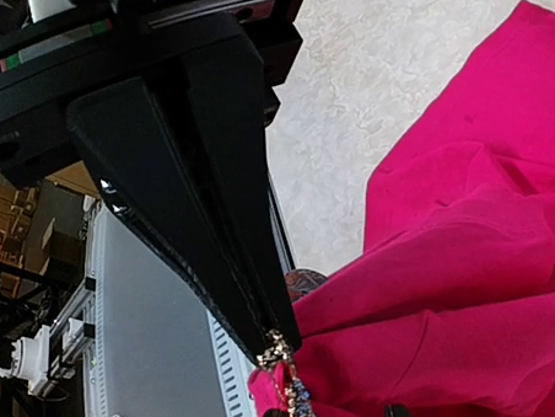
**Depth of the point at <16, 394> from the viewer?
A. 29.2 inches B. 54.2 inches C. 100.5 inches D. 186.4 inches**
C

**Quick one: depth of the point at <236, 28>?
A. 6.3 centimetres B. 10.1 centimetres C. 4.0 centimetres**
B

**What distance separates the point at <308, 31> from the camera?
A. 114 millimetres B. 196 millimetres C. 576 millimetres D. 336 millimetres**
C

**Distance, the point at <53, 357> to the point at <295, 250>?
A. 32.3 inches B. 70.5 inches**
A

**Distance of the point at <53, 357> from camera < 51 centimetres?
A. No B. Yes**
A

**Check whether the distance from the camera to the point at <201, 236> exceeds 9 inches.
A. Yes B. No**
B

